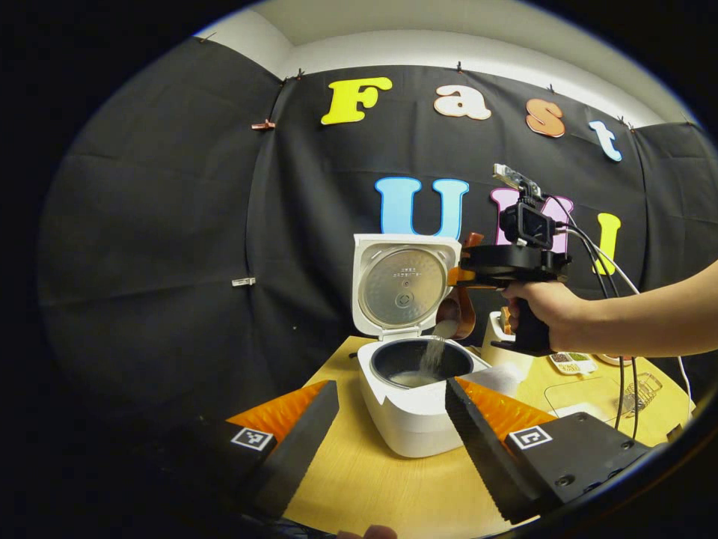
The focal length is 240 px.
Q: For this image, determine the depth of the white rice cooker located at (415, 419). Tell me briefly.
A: Roughly 0.250m from the viewpoint.
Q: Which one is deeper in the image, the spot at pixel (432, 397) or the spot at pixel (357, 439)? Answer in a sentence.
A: The spot at pixel (357, 439) is further.
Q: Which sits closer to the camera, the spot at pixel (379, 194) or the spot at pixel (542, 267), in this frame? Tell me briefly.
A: the spot at pixel (542, 267)
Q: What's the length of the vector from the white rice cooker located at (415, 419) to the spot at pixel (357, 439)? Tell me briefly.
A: Roughly 0.185m.
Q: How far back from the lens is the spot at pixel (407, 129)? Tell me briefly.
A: Approximately 0.747m.
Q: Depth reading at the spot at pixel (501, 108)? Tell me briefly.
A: 0.628m or so.
